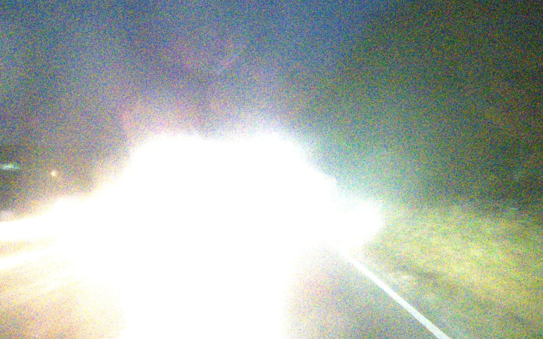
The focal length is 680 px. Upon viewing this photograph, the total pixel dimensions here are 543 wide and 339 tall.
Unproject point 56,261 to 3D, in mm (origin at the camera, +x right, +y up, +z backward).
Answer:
(-4785, -1956, -15285)

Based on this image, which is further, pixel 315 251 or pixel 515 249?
pixel 315 251

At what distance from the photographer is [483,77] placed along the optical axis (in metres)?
20.2

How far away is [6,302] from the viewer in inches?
374

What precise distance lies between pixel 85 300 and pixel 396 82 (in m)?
27.9

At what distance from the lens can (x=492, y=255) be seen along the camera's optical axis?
1349 centimetres

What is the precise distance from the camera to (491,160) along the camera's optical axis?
23.1 metres

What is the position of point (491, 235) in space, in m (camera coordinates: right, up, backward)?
(4.96, -1.43, -15.06)

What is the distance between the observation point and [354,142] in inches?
1913

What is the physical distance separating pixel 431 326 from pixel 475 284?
4449 millimetres

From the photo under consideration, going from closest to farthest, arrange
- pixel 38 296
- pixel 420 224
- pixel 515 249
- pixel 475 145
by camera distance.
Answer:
1. pixel 38 296
2. pixel 515 249
3. pixel 420 224
4. pixel 475 145

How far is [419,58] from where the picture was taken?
2774cm

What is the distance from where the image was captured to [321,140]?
55171mm

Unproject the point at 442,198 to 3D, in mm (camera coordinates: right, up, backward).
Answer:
(5892, -960, -23173)

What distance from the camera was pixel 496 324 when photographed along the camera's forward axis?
811 centimetres

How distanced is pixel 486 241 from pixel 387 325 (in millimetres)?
7804

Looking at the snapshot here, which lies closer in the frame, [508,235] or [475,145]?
[508,235]

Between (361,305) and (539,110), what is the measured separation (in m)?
9.04

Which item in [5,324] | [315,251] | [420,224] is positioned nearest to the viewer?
[5,324]

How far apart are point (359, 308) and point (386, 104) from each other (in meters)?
29.8

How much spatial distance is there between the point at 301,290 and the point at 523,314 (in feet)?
11.7

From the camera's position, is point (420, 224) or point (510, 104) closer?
point (510, 104)

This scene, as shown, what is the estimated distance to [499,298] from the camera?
10344 mm
